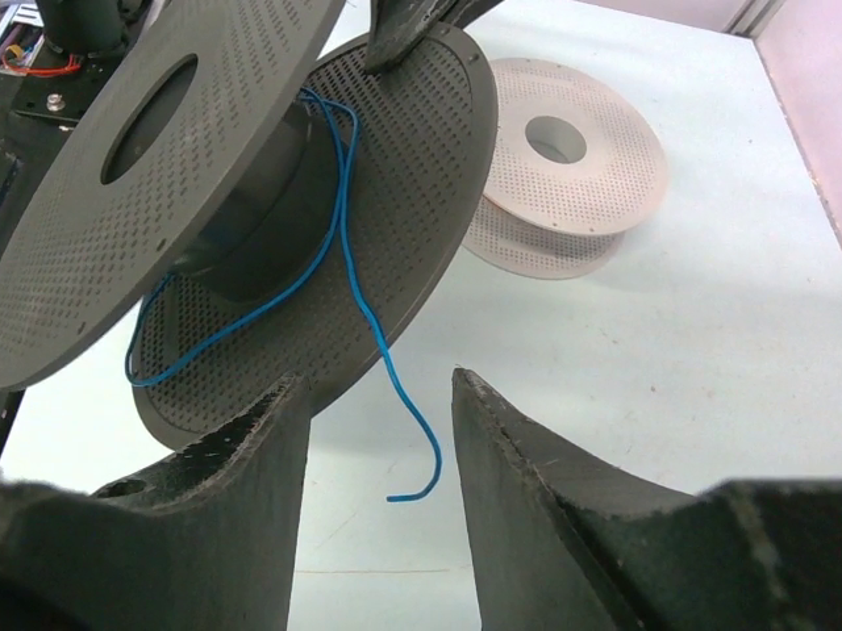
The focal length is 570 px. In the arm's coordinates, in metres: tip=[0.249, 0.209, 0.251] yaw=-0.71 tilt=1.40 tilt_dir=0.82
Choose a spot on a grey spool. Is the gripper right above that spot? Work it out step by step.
Grey spool: pixel (425, 105)
Going straight down, the gripper lands at: (301, 530)
Gap right in the image ≈ 0.015 m
Gap up in the image ≈ 0.102 m
Image right, in the arm's axes = (cos(yaw), sin(yaw)) = (cos(-0.71), sin(-0.71)) = (0.758, -0.652)
Image up, in the arm's axes = (-sin(yaw), cos(yaw)) = (0.652, 0.758)
Move = gap right × image right + gap up × image up = 0.015 × (0.758, -0.652) + 0.102 × (0.652, 0.758) = (0.078, 0.068) m
New position = tip + move = (0.249, 0.209) + (0.078, 0.068) = (0.327, 0.277) m
Distance to move = √(0.078² + 0.068²) = 0.103 m
Lined up (within 0.02 m)? 0.103 ≥ 0.02, so no
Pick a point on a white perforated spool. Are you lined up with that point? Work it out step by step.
White perforated spool: pixel (588, 196)
Going straight down, the gripper lands at: (301, 530)
Gap right in the image ≈ 0.202 m
Gap up in the image ≈ 0.246 m
Image right, in the arm's axes = (cos(yaw), sin(yaw)) = (cos(-0.71), sin(-0.71)) = (0.758, -0.652)
Image up, in the arm's axes = (-sin(yaw), cos(yaw)) = (0.652, 0.758)
Move = gap right × image right + gap up × image up = 0.202 × (0.758, -0.652) + 0.246 × (0.652, 0.758) = (0.314, 0.055) m
New position = tip + move = (0.249, 0.209) + (0.314, 0.055) = (0.563, 0.264) m
Distance to move = √(0.314² + 0.055²) = 0.319 m
Lined up (within 0.02 m)? 0.319 ≥ 0.02, so no
